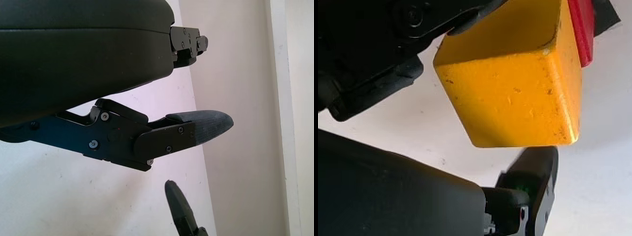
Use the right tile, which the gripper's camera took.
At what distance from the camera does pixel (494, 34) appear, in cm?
About 13.6 cm.
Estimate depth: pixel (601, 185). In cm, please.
Maybe 33.7 cm.
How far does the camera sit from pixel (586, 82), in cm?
I'd estimate 25.4 cm.
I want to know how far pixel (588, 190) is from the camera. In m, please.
0.346 m or so.
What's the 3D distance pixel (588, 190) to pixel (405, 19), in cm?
Somewhere around 29.8 cm.
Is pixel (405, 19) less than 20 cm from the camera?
yep
